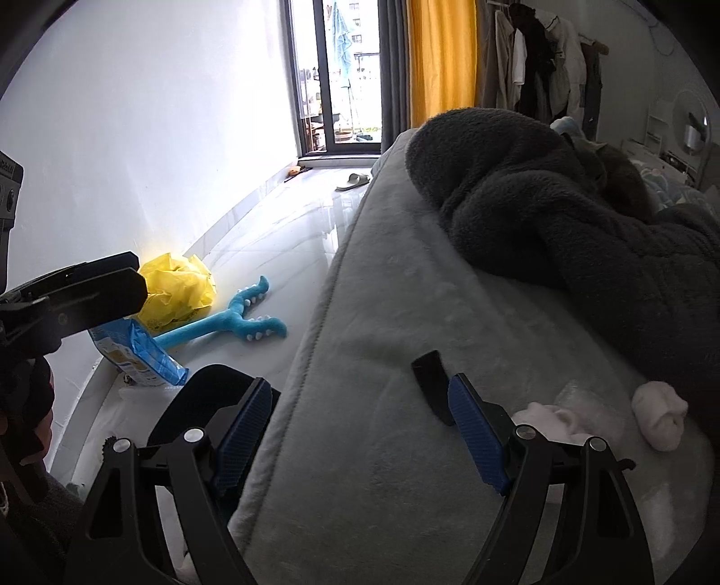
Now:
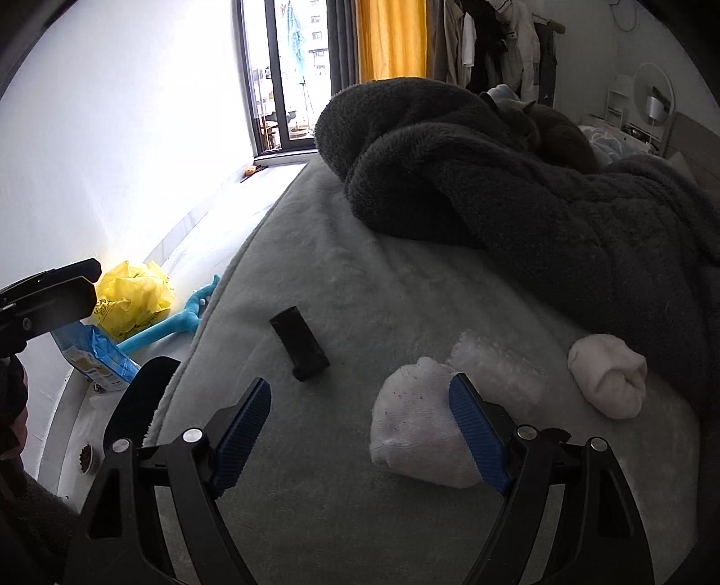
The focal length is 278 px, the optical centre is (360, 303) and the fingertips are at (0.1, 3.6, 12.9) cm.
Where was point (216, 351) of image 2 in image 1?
[337, 386]
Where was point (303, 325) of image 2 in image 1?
[441, 369]
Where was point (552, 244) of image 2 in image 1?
[633, 302]
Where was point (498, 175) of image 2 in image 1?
[597, 233]
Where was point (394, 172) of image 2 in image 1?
[506, 215]
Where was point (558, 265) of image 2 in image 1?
[633, 320]
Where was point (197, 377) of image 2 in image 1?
[317, 414]
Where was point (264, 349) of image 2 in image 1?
[397, 390]
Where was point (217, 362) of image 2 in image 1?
[341, 400]
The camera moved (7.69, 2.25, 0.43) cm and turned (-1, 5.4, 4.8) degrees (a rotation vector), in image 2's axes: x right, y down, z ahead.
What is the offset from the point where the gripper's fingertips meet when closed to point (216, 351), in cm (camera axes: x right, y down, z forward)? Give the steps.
Match in image 1: (337, 386)
Lens distortion: too large to triangulate
Depth by eye ≈ 18.2 cm
Right of the camera ≈ -10.5 cm
Down from the camera ≈ 3.5 cm
Offset = (right, down, depth) − fingertips = (-10.5, 3.5, 18.2) − (0.1, 3.6, 12.9) = (-10.6, -0.1, 5.3) cm
Between the fingers? no
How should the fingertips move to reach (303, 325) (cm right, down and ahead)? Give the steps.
Match in image 1: (441, 369)
Lens distortion: small
Without the rotation = (441, 369) rotated by (1, -5.4, -4.8) degrees = (418, 357)
Shift in x = 418 − 303 = 115 px
Pixels from centre = 418 − 360 = 58 px
Depth = (focal length × move right − pixels from centre × move ahead) / shift = (278 × 7.69 − 58 × 0.43) / 115 = (2137.82 − 24.94) / 115 = 2112.88 / 115 = 18.4 cm
Right of the camera = (x − centre x) × depth / focal length = (303 − 360) × 18.4 / 278 = -3.8 cm
Down from the camera = (y − centre y) × depth / focal length = (325 − 303) × 18.4 / 278 = 1.5 cm
Offset = (right, down, depth) − fingertips = (-3.8, 1.5, 18.4) − (0.1, 3.6, 12.9) = (-3.9, -2.1, 5.5) cm
Between the fingers? no
